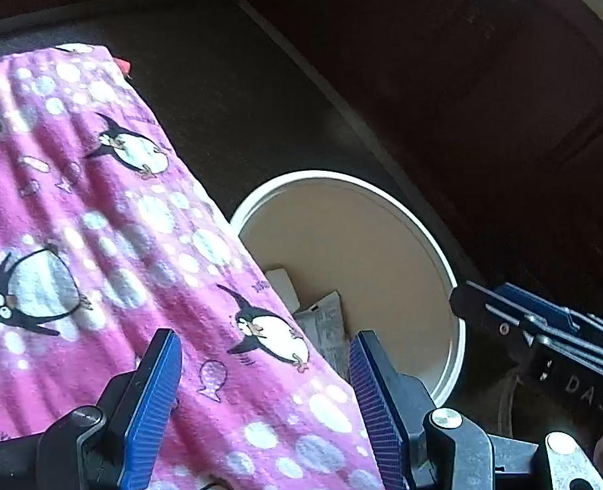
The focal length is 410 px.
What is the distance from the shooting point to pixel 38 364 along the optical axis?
15.9 centimetres

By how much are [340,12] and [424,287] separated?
97.8 centimetres

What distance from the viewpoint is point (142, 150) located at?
9.52 inches

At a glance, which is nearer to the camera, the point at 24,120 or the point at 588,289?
the point at 24,120

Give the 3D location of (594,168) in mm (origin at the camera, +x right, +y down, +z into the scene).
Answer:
(685, -174, 761)

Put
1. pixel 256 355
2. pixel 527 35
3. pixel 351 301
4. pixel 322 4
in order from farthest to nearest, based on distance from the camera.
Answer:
pixel 322 4, pixel 527 35, pixel 351 301, pixel 256 355

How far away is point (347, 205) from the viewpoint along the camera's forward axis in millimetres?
461

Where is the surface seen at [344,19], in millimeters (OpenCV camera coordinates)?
(142, -677, 1099)

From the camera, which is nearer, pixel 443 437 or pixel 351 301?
pixel 443 437

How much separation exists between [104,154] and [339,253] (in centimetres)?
35.3

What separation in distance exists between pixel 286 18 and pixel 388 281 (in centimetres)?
111.7

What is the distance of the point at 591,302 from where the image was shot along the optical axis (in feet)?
2.856

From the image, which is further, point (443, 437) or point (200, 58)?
point (200, 58)

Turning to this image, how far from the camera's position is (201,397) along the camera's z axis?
0.179 metres

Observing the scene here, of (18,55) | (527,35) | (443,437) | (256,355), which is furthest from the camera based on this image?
(527,35)

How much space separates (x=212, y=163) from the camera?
0.976 m

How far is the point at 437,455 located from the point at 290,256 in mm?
474

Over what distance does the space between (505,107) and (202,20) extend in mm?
1034

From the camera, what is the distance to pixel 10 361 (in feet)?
0.501

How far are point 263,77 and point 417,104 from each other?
1.616 ft

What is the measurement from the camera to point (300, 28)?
1.238 meters

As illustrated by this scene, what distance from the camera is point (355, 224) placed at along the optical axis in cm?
48.1

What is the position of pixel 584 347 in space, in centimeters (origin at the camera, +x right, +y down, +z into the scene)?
(12.0, 4.2, 13.7)
